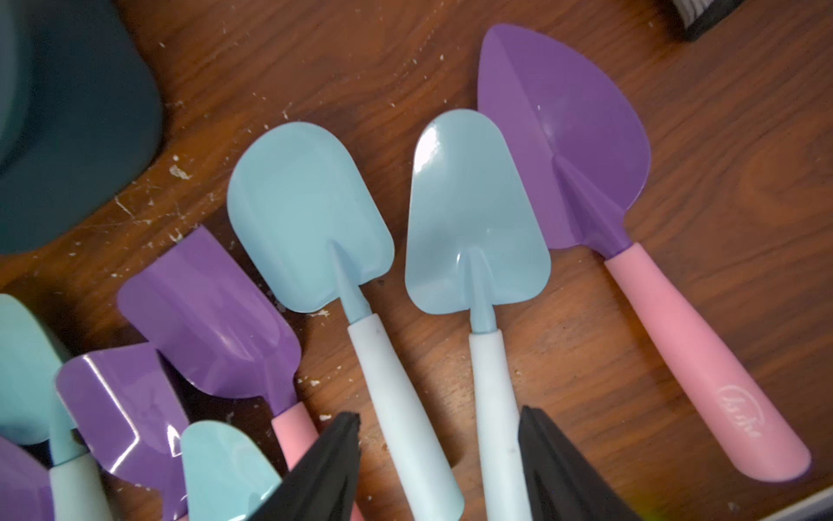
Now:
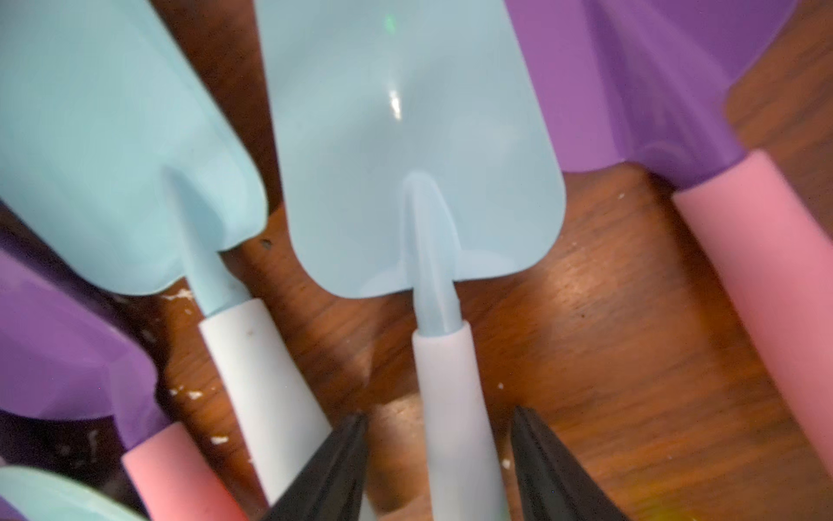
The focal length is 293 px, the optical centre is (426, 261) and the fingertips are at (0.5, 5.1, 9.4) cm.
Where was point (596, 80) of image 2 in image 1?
[561, 205]
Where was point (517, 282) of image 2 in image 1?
[526, 307]
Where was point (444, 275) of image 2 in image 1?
[487, 300]
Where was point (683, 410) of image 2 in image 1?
[626, 387]
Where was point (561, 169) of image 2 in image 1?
[547, 247]
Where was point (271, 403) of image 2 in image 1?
[389, 374]
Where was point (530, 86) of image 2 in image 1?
[529, 206]
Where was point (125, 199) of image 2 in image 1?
[306, 256]
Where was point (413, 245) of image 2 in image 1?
[470, 283]
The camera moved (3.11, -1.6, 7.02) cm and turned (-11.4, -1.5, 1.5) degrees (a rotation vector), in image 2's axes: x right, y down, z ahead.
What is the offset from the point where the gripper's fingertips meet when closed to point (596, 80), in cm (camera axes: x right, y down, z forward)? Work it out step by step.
Match in image 1: (561, 205)
Lens distortion: small
Without the rotation = (561, 205) rotated by (11.4, 1.5, -1.5) degrees = (577, 136)
Disparity in y = 136 - 80 = 56 px
Pixels from centre = 136 - 261 = -125 px
Depth = (focal length · move down - pixels from centre · move ahead) / disparity = (293 · (-1.6) - (-125) · 7.02) / 56 = (-468.8 - (-877.5)) / 56 = 408.7 / 56 = 7.3 cm
Right of the camera ≈ 4.2 cm
Down from the camera ≈ -4.2 cm
From the fingertips = (right, down, depth) - fingertips = (4.2, -4.2, 7.3) - (0.5, 5.1, 9.4) = (3.7, -9.3, -2.1) cm
Between the fingers? no
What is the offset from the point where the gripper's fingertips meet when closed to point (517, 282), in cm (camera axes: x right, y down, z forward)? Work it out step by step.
Match in image 1: (526, 307)
Lens distortion: small, but non-square pixels can throw off triangulation
Depth ≈ 9.2 cm
Right of the camera = (x - centre x) · depth / focal length = (517 - 426) · 9.2 / 293 = 2.9 cm
Down from the camera = (y - centre y) · depth / focal length = (282 - 261) · 9.2 / 293 = 0.7 cm
From the fingertips = (right, down, depth) - fingertips = (2.9, 0.7, 9.2) - (0.5, 5.1, 9.4) = (2.4, -4.4, -0.2) cm
Between the fingers? no
